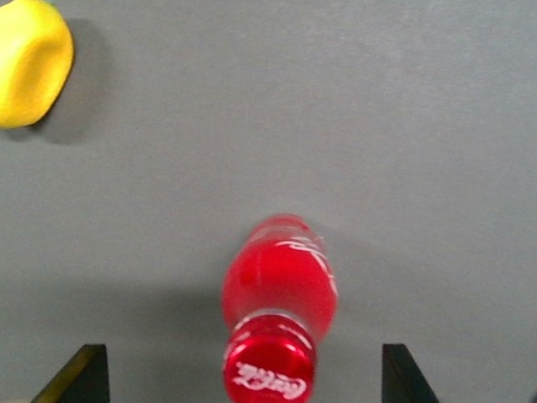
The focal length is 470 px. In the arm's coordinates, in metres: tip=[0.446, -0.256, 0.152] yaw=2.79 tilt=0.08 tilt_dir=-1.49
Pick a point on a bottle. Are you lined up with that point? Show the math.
Bottle: pixel (267, 310)
Spot straight below the gripper: (239, 353)
Error right in the image ≈ 0.011 m
Error up in the image ≈ 0.023 m
Image right, in the arm's axes = (cos(yaw), sin(yaw)) = (cos(2.79), sin(2.79)) = (-0.939, 0.344)
Image up, in the arm's axes = (-sin(yaw), cos(yaw)) = (-0.344, -0.939)
Move = error right · image right + error up · image up = 0.011 · (-0.939, 0.344) + 0.023 · (-0.344, -0.939) = (-0.018, -0.018) m
Target = tip + move = (0.446, -0.256) + (-0.018, -0.018) = (0.428, -0.274) m
Distance to move = √((-0.018)² + (-0.018)²) = 0.025 m
Lined up (within 0.02 m)? 0.025 ≥ 0.02, so no
